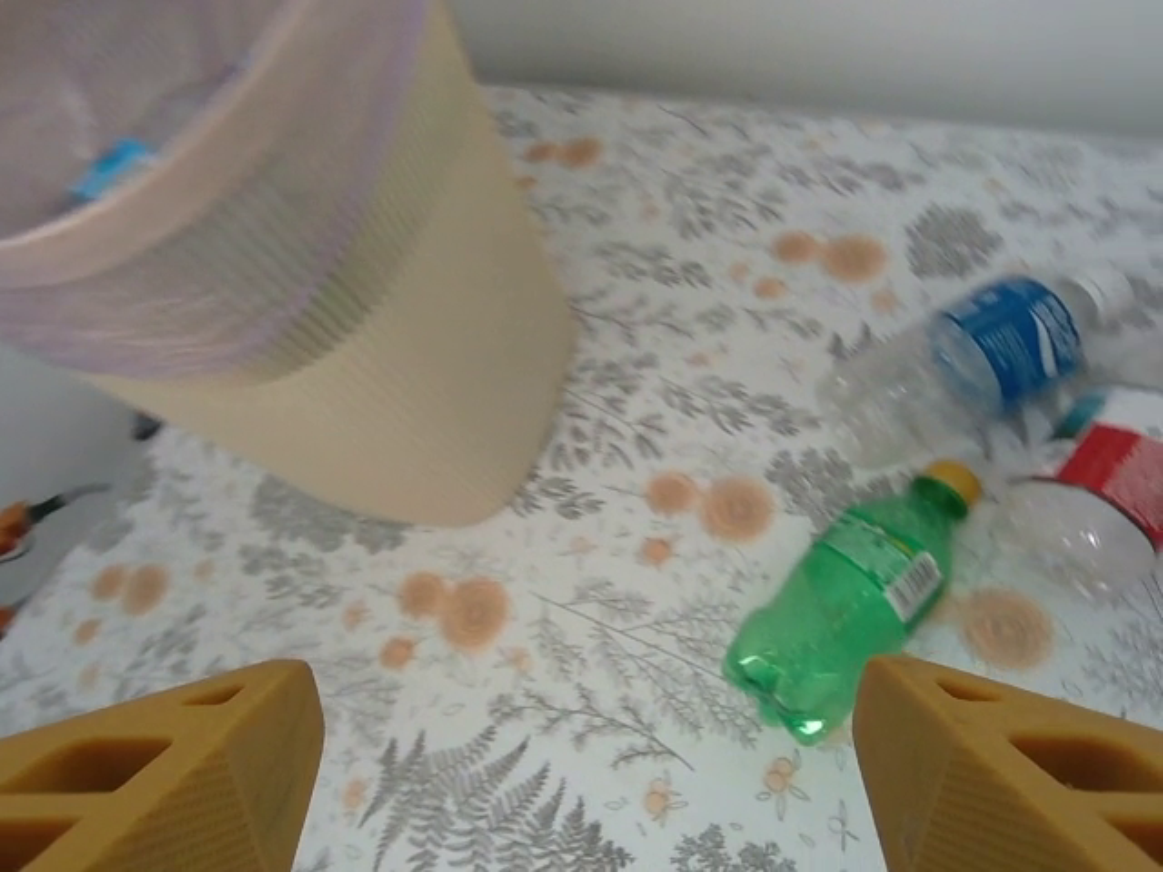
The distance from the camera to the green bottle seen at (849, 604) comes out to 32.2 centimeters.
Measured along its longest side, the green bottle seen at (849, 604) is about 16.1 centimeters.
